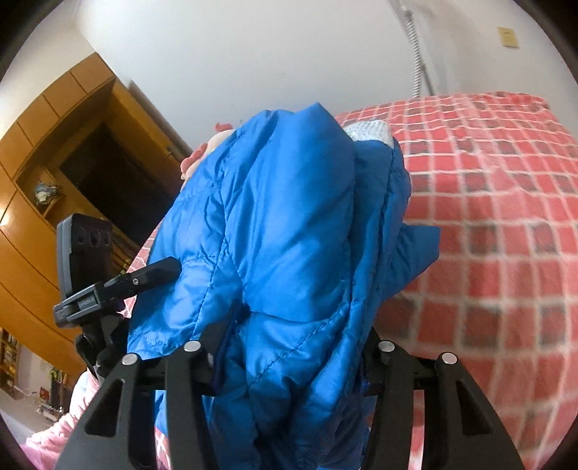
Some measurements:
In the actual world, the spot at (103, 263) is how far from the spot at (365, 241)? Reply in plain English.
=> The direct distance between the spot at (103, 263) and the spot at (365, 241) works out to 0.264 meters.
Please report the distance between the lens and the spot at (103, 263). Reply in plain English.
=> From the viewpoint of this photo, the spot at (103, 263) is 0.187 meters away.
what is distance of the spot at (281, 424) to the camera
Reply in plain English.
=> Along the camera's viewing axis, the spot at (281, 424) is 0.068 meters out.
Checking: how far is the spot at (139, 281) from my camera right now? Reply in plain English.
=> The z-distance from the camera to the spot at (139, 281) is 0.135 meters.
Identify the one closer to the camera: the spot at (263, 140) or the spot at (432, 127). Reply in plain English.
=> In the depth comparison of the spot at (263, 140) and the spot at (432, 127), the closer one is the spot at (263, 140).
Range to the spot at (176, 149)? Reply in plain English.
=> The range from the camera to the spot at (176, 149) is 1.669 meters.
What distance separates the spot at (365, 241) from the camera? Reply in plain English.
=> The camera sees the spot at (365, 241) at a depth of 0.086 meters.
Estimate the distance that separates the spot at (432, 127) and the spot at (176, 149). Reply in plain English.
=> The spot at (432, 127) and the spot at (176, 149) sit about 1.970 meters from each other.
